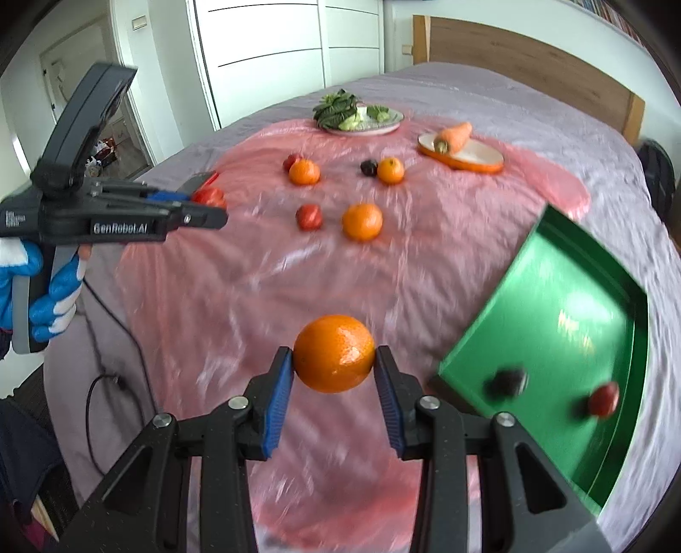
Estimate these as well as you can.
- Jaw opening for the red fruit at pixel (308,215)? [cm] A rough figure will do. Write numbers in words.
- Three centimetres
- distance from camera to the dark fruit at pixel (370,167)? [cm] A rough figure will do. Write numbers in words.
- Thirty-six centimetres
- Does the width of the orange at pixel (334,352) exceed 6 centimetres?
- No
